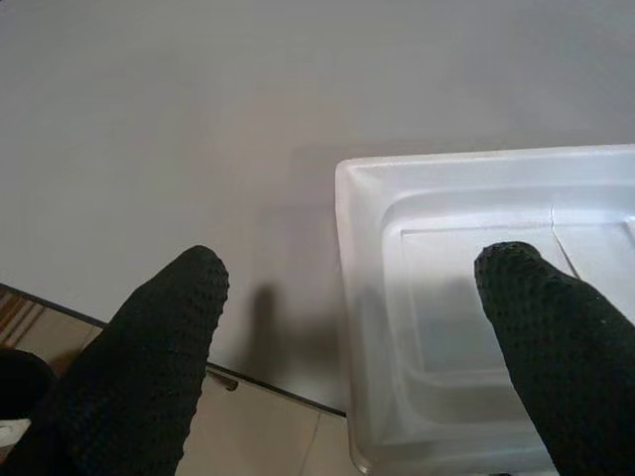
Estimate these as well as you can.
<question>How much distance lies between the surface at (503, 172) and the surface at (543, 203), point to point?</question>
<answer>Around 2.7 cm, point to point.</answer>
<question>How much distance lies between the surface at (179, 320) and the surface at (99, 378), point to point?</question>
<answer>Around 1.8 cm, point to point.</answer>
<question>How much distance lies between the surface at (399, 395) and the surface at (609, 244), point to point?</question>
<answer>Around 10.7 cm, point to point.</answer>
